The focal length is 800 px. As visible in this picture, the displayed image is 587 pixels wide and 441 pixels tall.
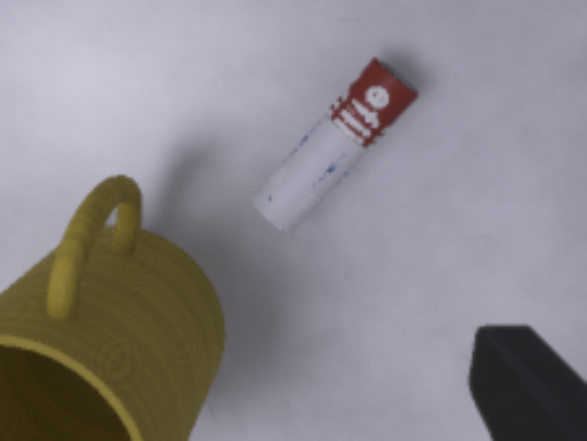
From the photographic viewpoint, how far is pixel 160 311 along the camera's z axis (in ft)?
0.930

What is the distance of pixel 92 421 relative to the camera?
34.6 cm

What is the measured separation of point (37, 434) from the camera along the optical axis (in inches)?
12.67

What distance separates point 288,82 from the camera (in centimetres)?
30.8

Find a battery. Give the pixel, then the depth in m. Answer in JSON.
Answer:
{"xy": [335, 144], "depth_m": 0.291}

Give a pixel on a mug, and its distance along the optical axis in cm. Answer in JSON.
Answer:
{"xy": [37, 431], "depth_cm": 32.3}

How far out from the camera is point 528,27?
0.293 m

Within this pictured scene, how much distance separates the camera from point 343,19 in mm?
298
